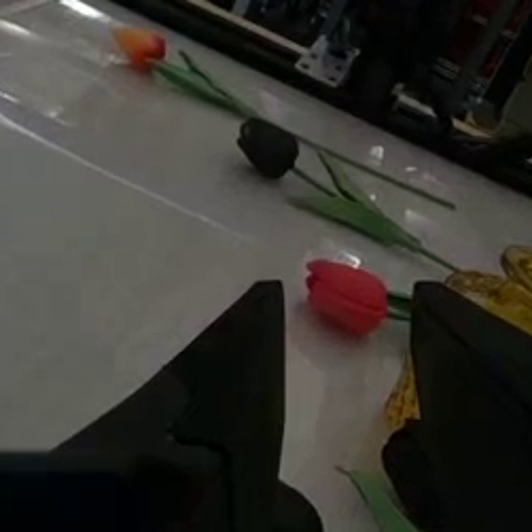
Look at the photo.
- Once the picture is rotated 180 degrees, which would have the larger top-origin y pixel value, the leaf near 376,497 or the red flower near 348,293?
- The red flower
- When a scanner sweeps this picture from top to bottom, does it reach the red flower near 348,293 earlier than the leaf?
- Yes
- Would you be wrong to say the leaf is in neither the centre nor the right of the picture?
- Yes
